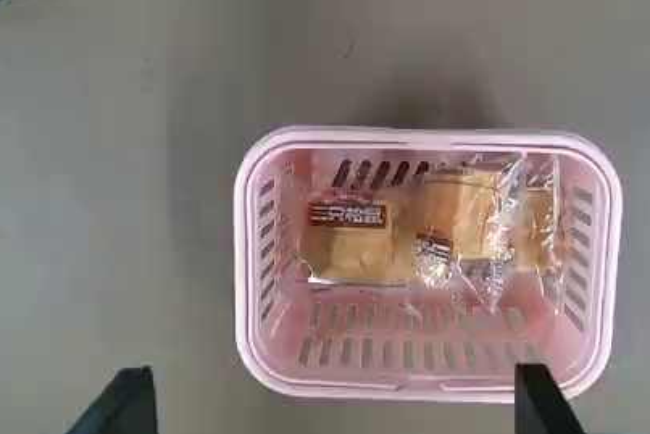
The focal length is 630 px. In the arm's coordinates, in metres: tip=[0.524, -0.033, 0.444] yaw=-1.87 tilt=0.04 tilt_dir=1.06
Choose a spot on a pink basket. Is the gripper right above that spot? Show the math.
Pink basket: pixel (310, 341)
Where the gripper would land: (384, 158)
Gap right in the image ≈ -0.062 m
Gap up in the image ≈ -0.142 m
Image right, in the arm's axes = (cos(yaw), sin(yaw)) = (cos(-1.87), sin(-1.87)) = (-0.295, -0.956)
Image up, in the arm's axes = (-sin(yaw), cos(yaw)) = (0.956, -0.295)
Move = gap right * image right + gap up * image up = -0.062 * (-0.295, -0.956) + (-0.142) * (0.956, -0.295) = (-0.117, 0.101) m
New position = tip + move = (0.524, -0.033) + (-0.117, 0.101) = (0.407, 0.068) m
Distance to move = sqrt((-0.117)^2 + 0.101^2) = 0.155 m
Lined up (within 0.02 m)? 0.155 >= 0.02, so no
